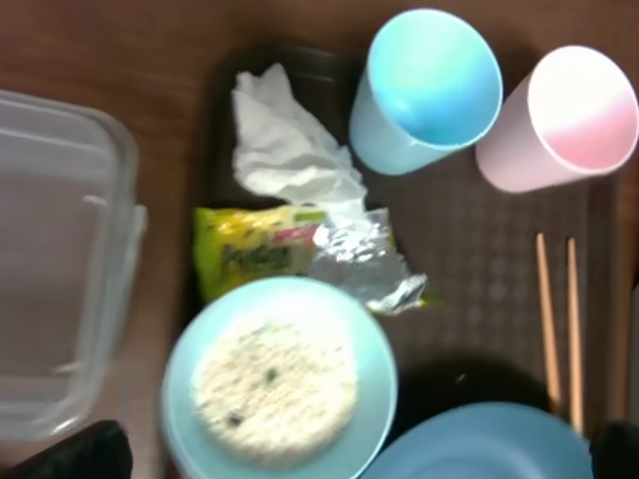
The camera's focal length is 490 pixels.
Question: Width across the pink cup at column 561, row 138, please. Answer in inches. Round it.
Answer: 3 in.

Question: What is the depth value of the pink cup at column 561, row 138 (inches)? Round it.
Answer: 13 in.

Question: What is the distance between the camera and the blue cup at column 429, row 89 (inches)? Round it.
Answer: 12 in.

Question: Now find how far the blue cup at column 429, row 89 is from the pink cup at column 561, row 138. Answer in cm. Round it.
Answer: 10 cm.

